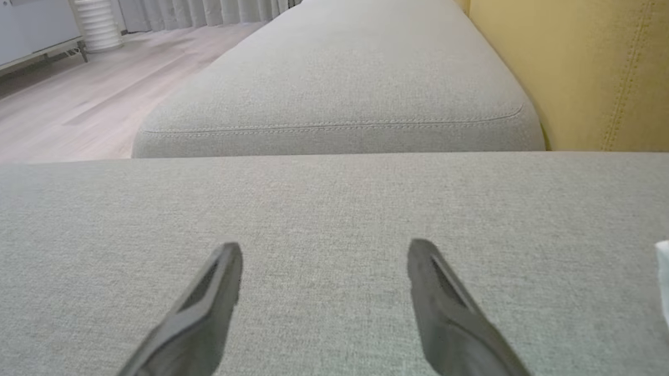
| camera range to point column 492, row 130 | 49.6 centimeters |
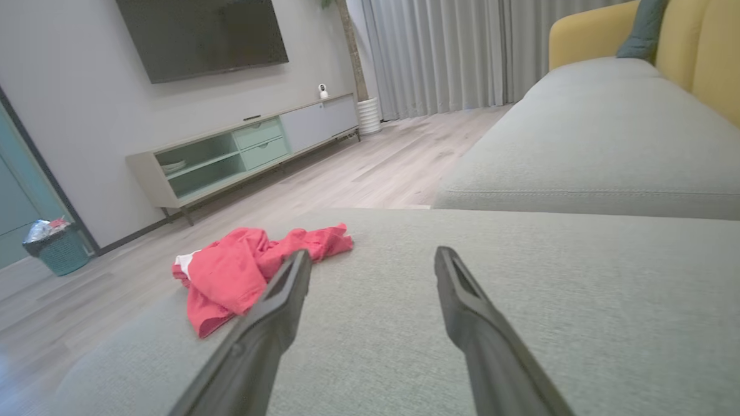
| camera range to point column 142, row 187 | 201.9 centimeters |
